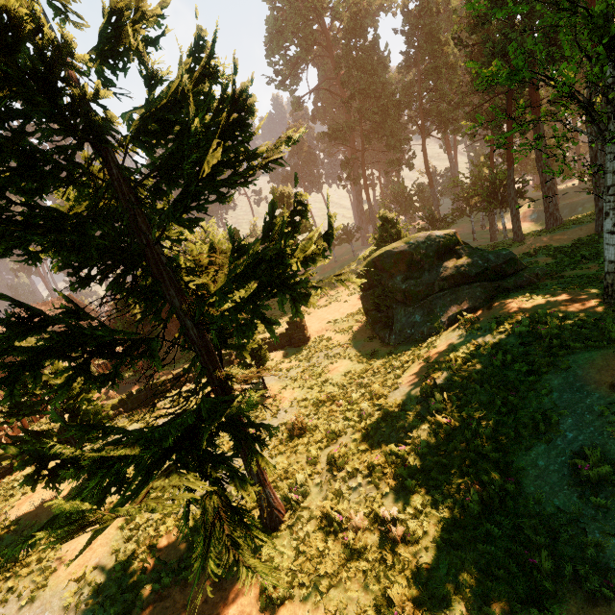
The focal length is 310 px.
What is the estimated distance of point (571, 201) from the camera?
39.6 m

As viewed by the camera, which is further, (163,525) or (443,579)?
(163,525)

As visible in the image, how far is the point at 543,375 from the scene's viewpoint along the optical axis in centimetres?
854

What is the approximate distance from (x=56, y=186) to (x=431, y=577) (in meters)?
9.85

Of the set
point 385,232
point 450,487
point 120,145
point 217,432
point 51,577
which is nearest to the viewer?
point 217,432

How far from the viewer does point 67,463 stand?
6273mm

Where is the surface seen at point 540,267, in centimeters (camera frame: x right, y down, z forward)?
(1197, -205, 1580)

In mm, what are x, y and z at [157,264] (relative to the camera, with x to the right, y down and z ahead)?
(-2973, -845, 6078)

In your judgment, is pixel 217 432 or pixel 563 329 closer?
pixel 217 432

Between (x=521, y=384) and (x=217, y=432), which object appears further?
(x=521, y=384)

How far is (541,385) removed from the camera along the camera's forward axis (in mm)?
8352

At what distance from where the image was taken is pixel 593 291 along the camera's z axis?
1114 cm

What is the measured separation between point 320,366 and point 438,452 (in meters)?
8.82

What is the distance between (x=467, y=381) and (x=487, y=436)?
7.73 ft

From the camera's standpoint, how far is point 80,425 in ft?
22.1

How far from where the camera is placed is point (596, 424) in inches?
266

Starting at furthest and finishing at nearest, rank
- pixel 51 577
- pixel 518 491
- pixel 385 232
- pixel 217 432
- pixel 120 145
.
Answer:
pixel 385 232
pixel 51 577
pixel 518 491
pixel 120 145
pixel 217 432

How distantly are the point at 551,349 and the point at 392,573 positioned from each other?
756 cm

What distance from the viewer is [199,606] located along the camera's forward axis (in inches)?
277

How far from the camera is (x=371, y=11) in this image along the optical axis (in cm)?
4284

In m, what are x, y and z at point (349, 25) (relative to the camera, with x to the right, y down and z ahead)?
(5.18, -34.97, 38.12)

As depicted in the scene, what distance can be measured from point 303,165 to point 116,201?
2414 inches

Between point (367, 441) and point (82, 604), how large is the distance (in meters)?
8.45
